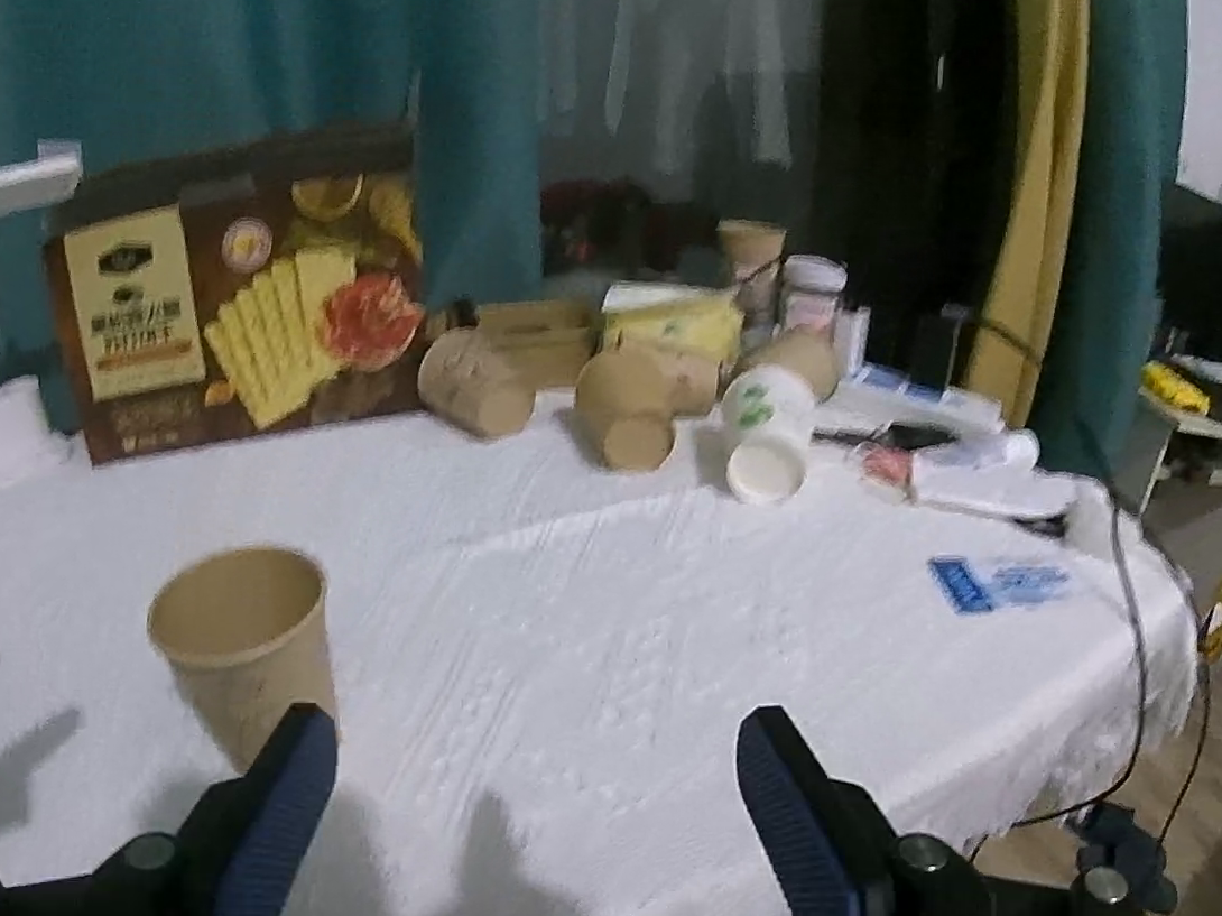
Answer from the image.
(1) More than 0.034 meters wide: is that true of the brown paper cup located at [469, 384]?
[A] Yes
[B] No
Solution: [A] Yes
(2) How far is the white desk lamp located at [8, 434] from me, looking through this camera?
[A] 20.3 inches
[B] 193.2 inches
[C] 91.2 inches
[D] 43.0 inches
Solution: [A] 20.3 inches
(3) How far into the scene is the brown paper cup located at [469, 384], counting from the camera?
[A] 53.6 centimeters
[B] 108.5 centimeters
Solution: [A] 53.6 centimeters
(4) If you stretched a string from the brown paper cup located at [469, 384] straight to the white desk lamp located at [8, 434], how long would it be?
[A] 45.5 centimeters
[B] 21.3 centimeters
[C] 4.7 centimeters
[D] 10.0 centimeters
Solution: [A] 45.5 centimeters
